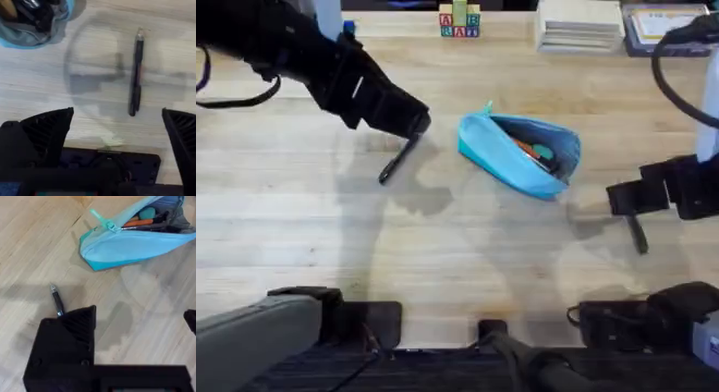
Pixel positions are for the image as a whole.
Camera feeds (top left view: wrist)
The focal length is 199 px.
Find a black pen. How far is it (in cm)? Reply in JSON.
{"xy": [136, 77], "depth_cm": 32.6}
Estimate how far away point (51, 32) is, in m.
0.252
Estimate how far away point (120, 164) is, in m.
0.364
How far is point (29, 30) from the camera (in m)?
0.250
